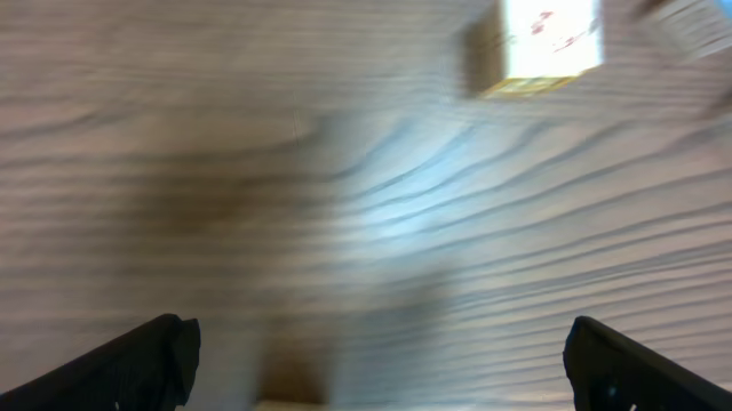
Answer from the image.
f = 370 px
Question: From where this photo was taken, how far away is the spot at pixel x=165, y=389?
Answer: 86 millimetres.

Question: Estimate how far from the lens the spot at pixel x=339, y=56 is.
Answer: 153 millimetres.

Question: Compute the depth of the spot at pixel x=148, y=86 in camera coordinates.
Answer: 145 millimetres.

Question: How far into the scene is the spot at pixel x=507, y=316, counting from the camera?
Answer: 162 millimetres.

Question: The spot at pixel x=631, y=330 is how far from the camera?
Answer: 169 millimetres.

Question: What's the range from the camera to the spot at pixel x=247, y=51?
Answer: 149 millimetres.

